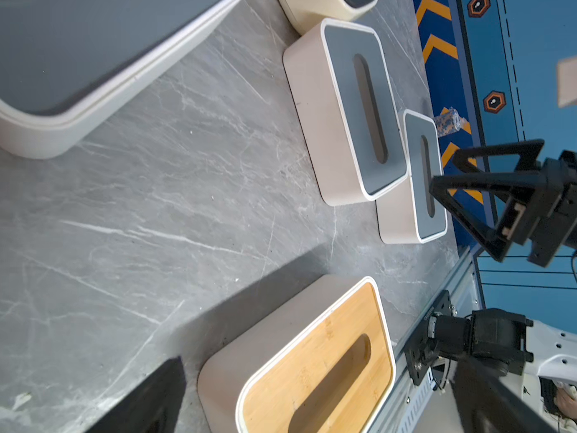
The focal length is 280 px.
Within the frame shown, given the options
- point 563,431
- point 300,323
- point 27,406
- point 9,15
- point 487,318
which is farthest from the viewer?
point 563,431

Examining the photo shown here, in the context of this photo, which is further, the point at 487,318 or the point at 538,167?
the point at 487,318

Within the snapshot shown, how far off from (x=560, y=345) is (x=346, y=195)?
1.218 ft

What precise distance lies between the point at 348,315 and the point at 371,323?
0.135 ft

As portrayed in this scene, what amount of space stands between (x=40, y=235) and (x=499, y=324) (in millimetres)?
538

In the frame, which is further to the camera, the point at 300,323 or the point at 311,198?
the point at 311,198

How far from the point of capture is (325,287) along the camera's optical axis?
28.9 centimetres

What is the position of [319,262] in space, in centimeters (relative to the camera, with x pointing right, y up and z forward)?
(3.8, -5.0, 32.7)

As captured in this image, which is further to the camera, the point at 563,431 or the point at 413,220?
the point at 563,431

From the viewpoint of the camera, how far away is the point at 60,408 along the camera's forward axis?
0.589 feet

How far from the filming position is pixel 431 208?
0.410 meters

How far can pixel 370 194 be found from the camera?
0.992ft

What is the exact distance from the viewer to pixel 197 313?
0.766 feet

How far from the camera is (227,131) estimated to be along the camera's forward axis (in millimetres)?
264

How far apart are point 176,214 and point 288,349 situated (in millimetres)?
128

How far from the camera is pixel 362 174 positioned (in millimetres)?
296

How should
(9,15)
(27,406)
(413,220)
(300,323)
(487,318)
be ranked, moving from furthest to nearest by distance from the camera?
(487,318) > (413,220) > (300,323) > (27,406) > (9,15)

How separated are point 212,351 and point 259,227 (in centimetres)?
10.5

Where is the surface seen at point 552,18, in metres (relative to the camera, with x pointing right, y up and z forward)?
(0.517, 0.362, 0.488)

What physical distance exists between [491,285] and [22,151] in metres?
0.864

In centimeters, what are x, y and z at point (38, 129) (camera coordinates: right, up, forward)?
(-10.8, 3.6, 13.7)

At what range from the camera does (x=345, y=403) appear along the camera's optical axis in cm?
25.0

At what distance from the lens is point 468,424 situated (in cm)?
8.5
